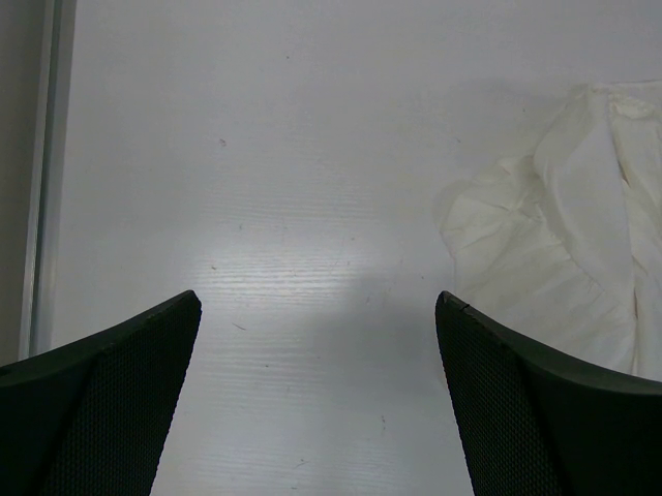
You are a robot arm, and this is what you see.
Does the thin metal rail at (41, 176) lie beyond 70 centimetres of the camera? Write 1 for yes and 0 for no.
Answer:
0
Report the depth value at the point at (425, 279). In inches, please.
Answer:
The point at (425, 279) sits about 13.9 inches away.
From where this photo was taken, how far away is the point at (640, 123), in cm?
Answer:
Maybe 35.6 centimetres.
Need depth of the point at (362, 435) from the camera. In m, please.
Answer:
Its depth is about 0.343 metres.
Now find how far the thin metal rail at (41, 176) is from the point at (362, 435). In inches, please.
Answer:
Around 15.3 inches, point to point.
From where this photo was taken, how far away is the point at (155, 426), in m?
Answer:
That's 0.111 metres.
